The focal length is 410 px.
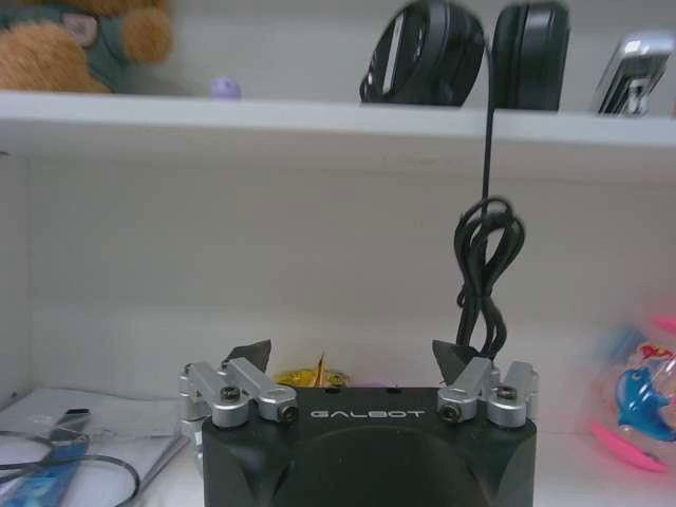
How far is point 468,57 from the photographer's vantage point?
291 millimetres

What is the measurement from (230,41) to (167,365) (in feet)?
1.384

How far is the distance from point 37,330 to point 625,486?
0.733m

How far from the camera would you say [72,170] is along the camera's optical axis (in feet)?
1.709

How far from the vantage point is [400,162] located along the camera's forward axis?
0.419 metres

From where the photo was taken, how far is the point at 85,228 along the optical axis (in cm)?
52.9

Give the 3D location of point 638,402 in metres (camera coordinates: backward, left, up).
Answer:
(-0.446, -0.334, -0.159)

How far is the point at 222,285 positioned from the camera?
532 mm

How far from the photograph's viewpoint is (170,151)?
410mm

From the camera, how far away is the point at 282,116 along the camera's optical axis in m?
0.279

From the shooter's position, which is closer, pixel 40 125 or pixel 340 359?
pixel 40 125

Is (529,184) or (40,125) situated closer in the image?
(40,125)

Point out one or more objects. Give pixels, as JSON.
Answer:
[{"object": "black cable", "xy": [485, 264]}]

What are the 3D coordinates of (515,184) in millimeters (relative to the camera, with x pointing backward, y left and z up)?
(-504, -225, 89)

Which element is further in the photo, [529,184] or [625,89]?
[529,184]

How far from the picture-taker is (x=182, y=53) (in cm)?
50.6

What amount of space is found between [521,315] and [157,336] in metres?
0.471

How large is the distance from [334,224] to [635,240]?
0.375 metres
